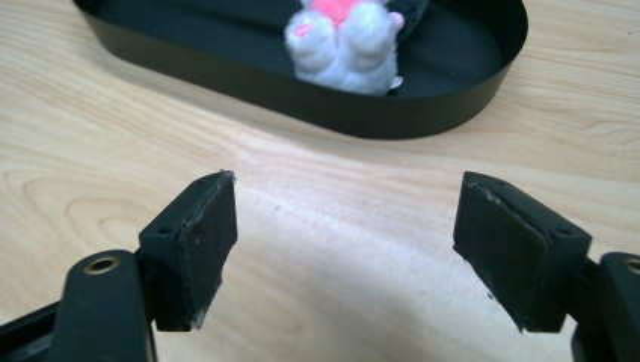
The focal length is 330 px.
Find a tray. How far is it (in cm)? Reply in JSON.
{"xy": [210, 41], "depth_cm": 22.1}
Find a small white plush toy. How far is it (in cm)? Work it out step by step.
Pixel: (340, 33)
Opposite edges: (287, 47), (394, 47)
Apparent size = 394 - 287 = 107 px
Physical size ≈ 4.8 cm
Depth = focal length × physical size / apparent size = 330 × 4.8 / 107 = 14.8 cm
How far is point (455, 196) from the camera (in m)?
0.153
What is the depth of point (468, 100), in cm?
15.9
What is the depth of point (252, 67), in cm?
16.3
